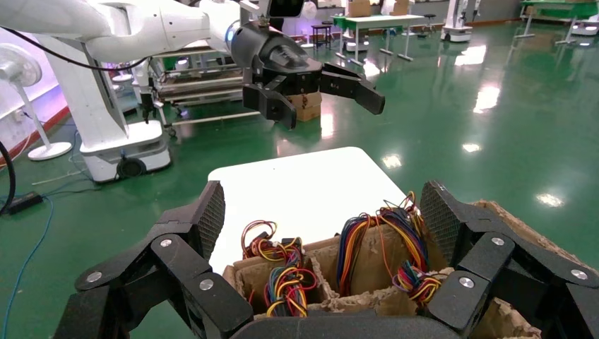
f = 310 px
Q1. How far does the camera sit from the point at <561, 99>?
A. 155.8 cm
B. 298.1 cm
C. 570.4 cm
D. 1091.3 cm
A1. B

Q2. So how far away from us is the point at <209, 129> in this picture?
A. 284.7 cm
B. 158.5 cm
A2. A

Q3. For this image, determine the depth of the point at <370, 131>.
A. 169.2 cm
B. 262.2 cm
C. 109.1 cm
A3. B

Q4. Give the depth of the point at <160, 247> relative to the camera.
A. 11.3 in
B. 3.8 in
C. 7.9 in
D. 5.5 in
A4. B

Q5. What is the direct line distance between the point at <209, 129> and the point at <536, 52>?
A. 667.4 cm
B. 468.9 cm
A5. B

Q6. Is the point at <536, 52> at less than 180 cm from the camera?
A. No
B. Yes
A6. A

